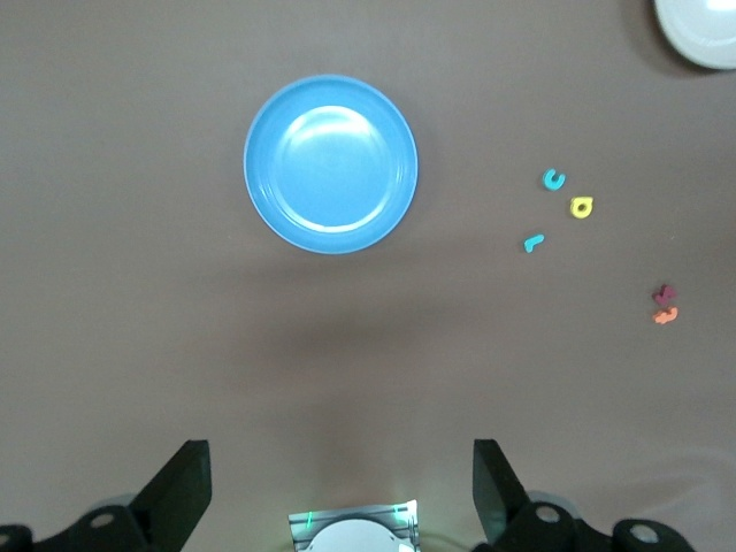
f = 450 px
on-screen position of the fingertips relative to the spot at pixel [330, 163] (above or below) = Below.
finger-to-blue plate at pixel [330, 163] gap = 41.2 centimetres.
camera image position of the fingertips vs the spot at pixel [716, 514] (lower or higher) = Higher.
